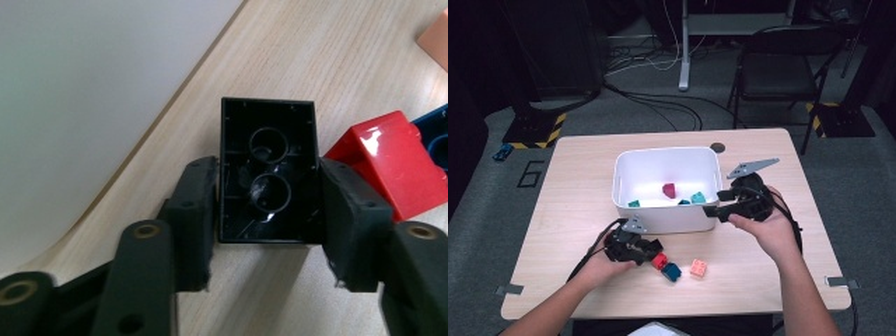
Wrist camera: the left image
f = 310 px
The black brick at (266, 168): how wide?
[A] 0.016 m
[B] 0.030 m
B

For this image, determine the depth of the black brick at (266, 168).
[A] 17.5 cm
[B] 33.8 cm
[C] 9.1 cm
C

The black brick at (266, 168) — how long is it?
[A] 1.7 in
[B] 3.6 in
A

